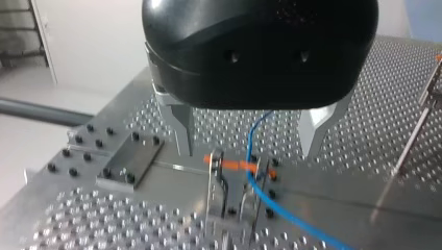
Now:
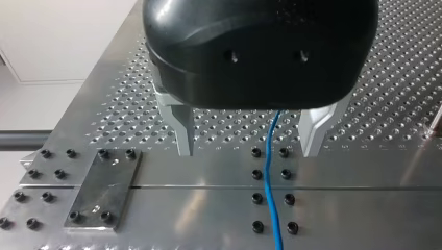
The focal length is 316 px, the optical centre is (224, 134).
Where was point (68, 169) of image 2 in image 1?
[105, 142]
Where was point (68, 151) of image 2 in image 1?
[108, 128]
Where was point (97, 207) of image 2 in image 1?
[124, 169]
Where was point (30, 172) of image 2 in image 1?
[76, 138]
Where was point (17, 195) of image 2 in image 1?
[64, 150]
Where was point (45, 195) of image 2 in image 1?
[85, 155]
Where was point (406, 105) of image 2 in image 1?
[381, 148]
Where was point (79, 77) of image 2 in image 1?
[110, 90]
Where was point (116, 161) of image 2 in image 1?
[143, 143]
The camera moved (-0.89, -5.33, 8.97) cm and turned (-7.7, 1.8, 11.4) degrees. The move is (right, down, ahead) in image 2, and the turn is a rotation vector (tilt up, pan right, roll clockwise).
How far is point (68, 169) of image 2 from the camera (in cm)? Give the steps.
Same point in image 1: (105, 142)
Lens distortion: small
Without the rotation = (105, 142) rotated by (7.7, -1.8, -11.4) degrees = (93, 124)
Shift in y = 124 - 169 = -45 px
Pixels from centre = 124 - 134 = -10 px
Depth = (focal length * move down - pixels from centre * move ahead) / shift = (316 * (-5.33) - (-10) * 8.97) / (-45) = (-1684.28 - (-89.7)) / (-45) = -1594.58 / (-45) = 35.4 cm
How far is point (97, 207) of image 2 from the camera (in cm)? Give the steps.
Same point in image 1: (124, 169)
Lens distortion: small
Without the rotation = (124, 169) rotated by (7.7, -1.8, -11.4) degrees = (119, 147)
Shift in y = 147 - 207 = -60 px
Pixels from centre = 147 - 134 = 13 px
Depth = (focal length * move down - pixels from centre * move ahead) / shift = (316 * (-5.33) - 13 * 8.97) / (-60) = (-1684.28 - 116.61) / (-60) = -1800.89 / (-60) = 30.0 cm
